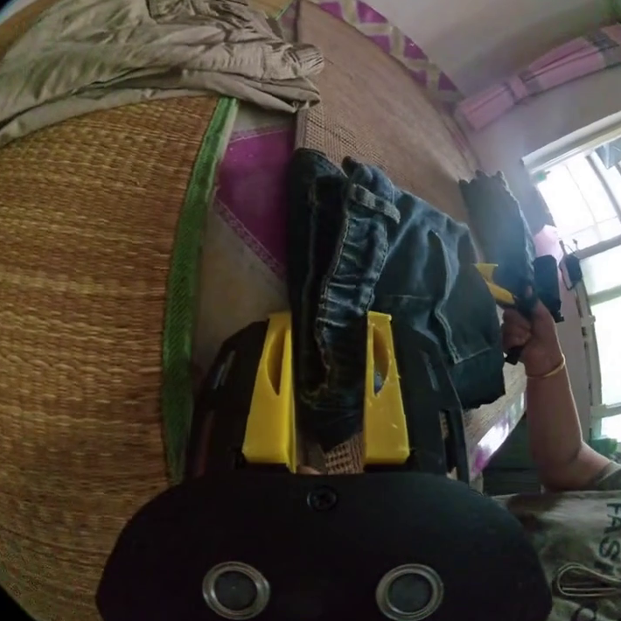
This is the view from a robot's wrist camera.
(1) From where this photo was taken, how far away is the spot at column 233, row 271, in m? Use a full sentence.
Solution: The spot at column 233, row 271 sits 0.200 m from the camera.
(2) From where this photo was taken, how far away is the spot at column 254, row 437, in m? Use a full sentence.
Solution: The spot at column 254, row 437 sits 0.067 m from the camera.
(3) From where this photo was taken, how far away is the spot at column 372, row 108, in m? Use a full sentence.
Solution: The spot at column 372, row 108 sits 0.443 m from the camera.
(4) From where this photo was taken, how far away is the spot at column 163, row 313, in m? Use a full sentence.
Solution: The spot at column 163, row 313 sits 0.140 m from the camera.
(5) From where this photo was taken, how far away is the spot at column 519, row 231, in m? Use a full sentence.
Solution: The spot at column 519, row 231 sits 0.512 m from the camera.
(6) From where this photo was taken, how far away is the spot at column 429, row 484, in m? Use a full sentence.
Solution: The spot at column 429, row 484 sits 0.046 m from the camera.
